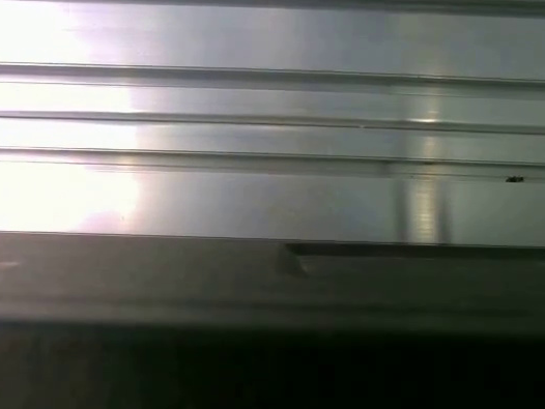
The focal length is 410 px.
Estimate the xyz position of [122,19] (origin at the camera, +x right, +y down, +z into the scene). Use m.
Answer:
(-0.071, -0.088, 0.198)

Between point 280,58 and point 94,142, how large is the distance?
3.86 inches

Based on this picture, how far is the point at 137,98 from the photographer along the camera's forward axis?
20.0cm

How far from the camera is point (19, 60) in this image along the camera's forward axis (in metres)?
0.199

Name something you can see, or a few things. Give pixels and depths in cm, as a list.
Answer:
- slatted table (285, 122): 20.0 cm

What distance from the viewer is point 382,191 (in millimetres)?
205

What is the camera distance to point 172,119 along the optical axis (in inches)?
7.88

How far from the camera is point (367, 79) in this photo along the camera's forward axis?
0.197 meters

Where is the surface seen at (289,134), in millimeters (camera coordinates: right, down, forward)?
(8, -34, 200)

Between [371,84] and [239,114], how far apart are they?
64 mm

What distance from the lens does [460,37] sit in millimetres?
194

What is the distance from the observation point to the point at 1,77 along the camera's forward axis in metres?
0.201

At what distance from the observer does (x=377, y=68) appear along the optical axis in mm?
195

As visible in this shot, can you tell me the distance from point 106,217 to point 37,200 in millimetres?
35

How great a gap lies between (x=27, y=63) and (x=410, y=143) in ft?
0.616
